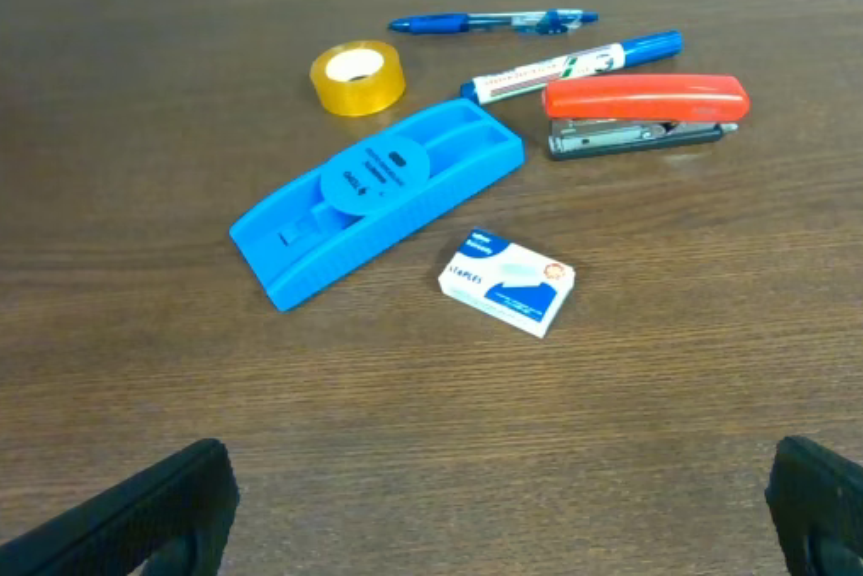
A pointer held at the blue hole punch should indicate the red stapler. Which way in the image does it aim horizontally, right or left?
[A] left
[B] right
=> B
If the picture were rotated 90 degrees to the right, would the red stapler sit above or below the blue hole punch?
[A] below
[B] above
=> A
